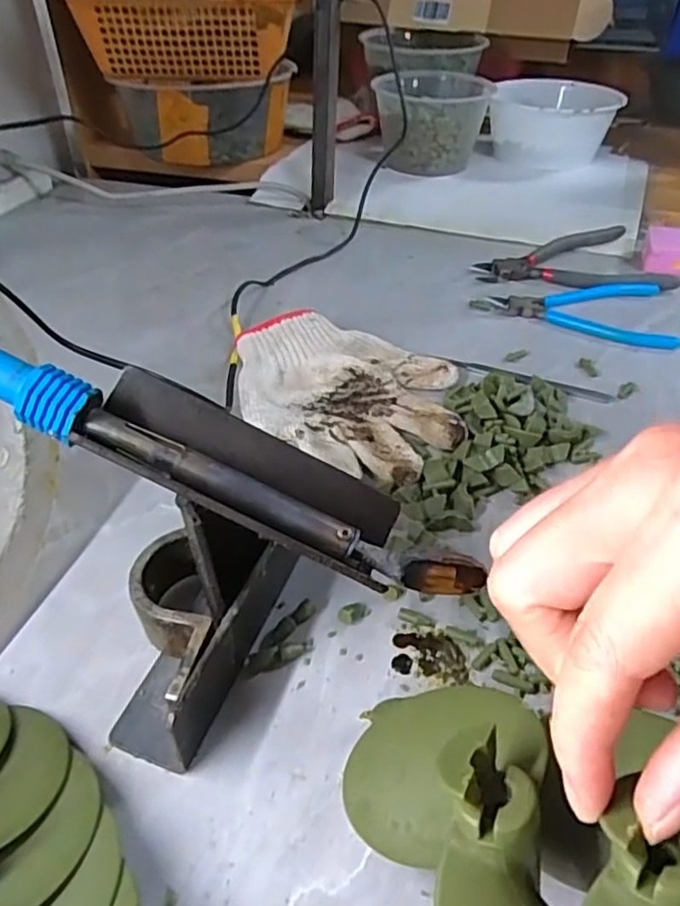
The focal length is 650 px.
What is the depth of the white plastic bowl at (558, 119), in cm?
81.6
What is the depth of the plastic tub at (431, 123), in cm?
78.6
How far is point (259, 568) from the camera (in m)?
0.216
